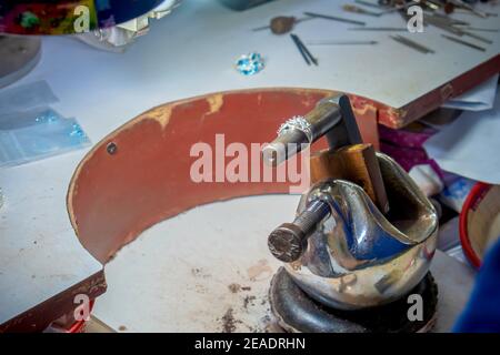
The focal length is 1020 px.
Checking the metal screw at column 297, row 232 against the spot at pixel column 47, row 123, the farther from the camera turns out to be the spot at pixel column 47, row 123.
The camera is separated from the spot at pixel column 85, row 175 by 109.3 cm.
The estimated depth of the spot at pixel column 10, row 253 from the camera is 97.2 cm.
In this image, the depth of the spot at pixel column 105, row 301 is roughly 110.8 cm.
